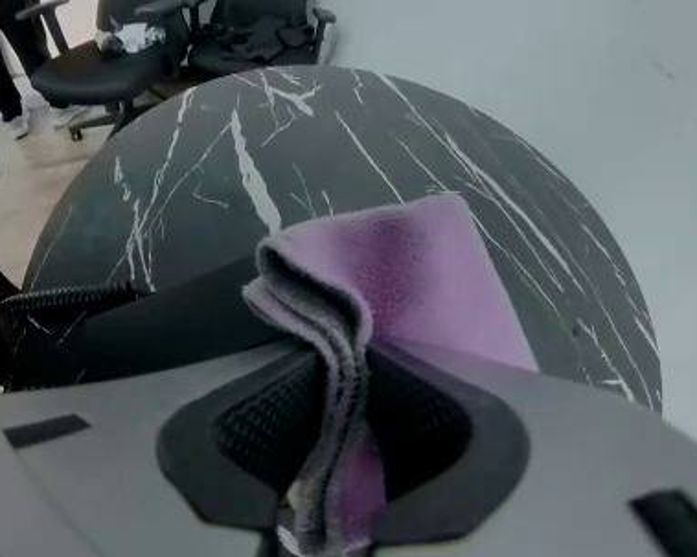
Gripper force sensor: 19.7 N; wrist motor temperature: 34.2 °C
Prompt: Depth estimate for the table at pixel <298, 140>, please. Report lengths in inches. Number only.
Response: 11.7

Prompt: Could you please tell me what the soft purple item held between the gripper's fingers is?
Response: A folded cloth

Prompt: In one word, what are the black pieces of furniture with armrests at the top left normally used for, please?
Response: Sitting

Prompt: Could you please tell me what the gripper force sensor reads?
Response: 19.7 N

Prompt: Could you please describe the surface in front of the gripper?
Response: It is a round, dark tabletop with white marble-like veins.

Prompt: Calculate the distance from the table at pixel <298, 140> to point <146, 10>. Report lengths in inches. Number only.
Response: 31.2

